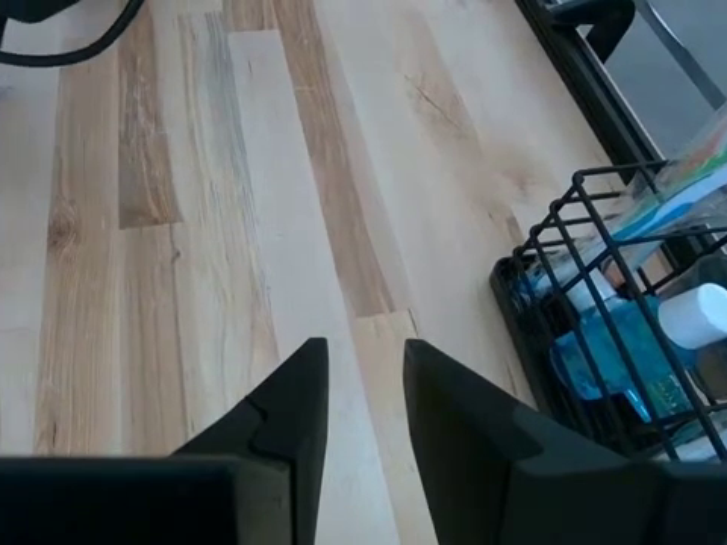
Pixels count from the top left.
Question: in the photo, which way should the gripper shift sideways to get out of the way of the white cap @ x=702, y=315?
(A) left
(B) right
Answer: A

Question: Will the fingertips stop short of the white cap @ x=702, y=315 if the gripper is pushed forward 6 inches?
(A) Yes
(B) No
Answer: B

